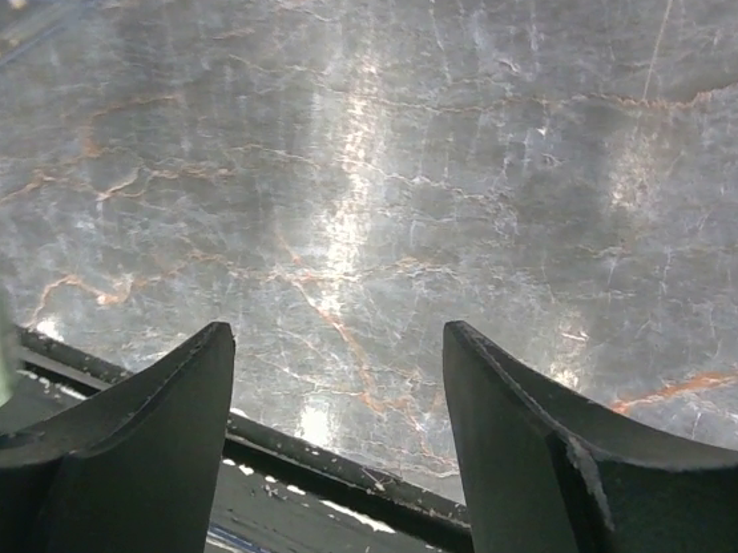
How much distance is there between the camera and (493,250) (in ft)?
0.839

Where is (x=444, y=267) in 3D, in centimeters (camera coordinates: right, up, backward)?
(3.4, 0.4, -26.6)

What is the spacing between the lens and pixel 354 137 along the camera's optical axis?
0.853ft

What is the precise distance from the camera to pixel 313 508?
0.340 meters

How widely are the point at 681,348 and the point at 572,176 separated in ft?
0.280

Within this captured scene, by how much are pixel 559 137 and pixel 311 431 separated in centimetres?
20.1

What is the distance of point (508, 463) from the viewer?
9.3cm

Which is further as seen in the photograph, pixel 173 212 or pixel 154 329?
pixel 154 329

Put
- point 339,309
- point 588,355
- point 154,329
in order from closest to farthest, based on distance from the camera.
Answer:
point 588,355 < point 339,309 < point 154,329

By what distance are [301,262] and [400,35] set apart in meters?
0.117

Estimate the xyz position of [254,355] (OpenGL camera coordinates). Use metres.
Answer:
(-0.064, -0.044, -0.319)

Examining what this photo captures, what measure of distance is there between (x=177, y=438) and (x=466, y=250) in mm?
184

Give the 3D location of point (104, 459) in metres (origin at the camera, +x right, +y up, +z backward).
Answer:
(-0.032, -0.022, -0.068)

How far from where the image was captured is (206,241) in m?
0.305

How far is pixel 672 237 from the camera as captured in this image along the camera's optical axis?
0.231m

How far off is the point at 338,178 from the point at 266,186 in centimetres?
3.9

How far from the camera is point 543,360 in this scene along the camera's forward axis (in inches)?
10.44

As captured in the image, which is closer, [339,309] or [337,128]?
[337,128]

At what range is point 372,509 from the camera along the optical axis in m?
0.328

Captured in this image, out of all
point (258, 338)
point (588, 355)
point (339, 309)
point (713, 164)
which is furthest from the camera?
point (258, 338)

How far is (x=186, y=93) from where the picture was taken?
28.0cm

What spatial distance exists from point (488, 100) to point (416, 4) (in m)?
0.049
